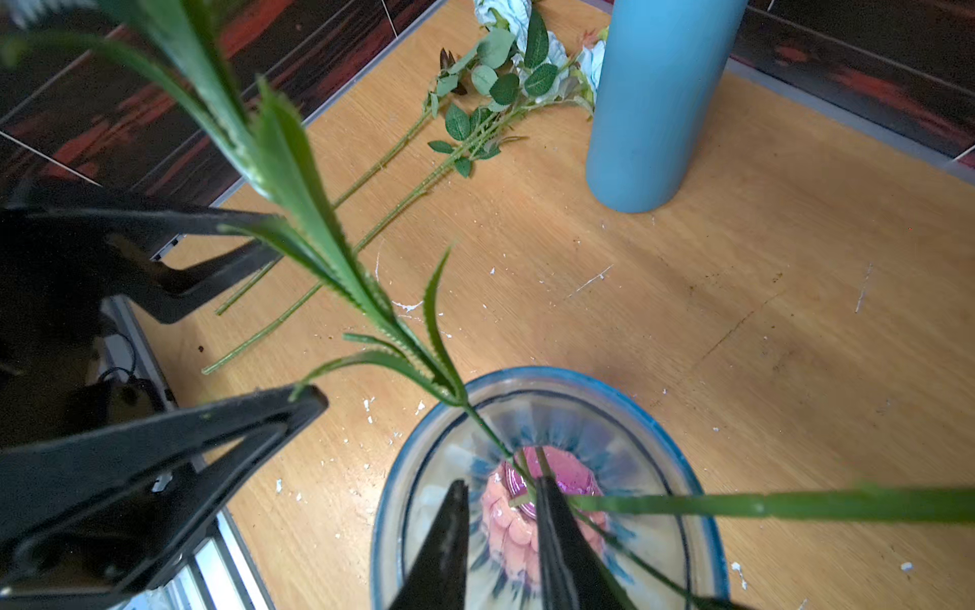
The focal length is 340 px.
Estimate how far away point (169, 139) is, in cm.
45.5
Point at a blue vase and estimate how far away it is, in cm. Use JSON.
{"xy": [668, 45], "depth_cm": 22.4}
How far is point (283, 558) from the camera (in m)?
0.316
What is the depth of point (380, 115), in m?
0.474
